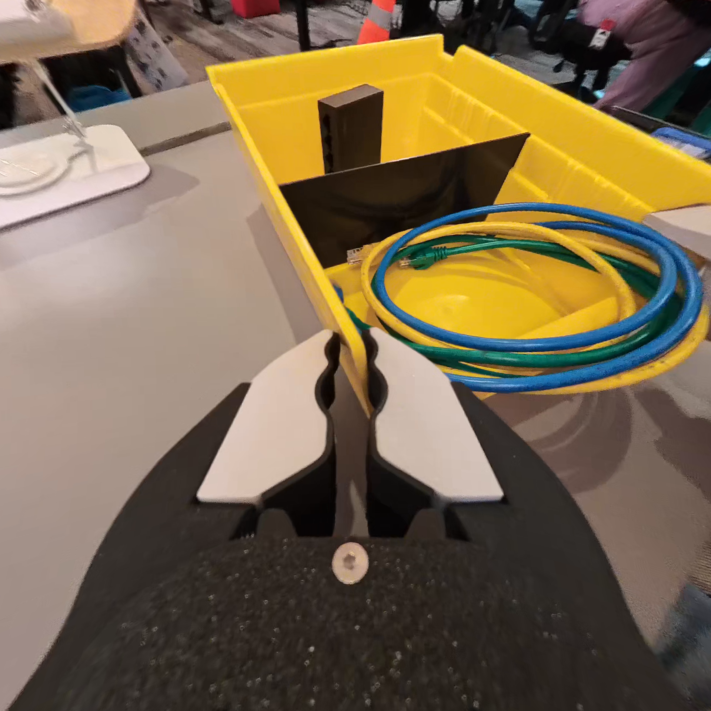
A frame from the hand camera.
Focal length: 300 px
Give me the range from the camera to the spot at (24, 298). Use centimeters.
I'd say 24.2 cm.
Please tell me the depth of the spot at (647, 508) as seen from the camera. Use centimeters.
16.3 cm or so.
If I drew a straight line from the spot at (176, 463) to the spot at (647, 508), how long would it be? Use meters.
Roughly 0.229 m.
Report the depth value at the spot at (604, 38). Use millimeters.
Approximately 1294 mm.
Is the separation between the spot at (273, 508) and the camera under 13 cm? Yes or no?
Yes
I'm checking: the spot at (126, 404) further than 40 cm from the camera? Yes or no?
No
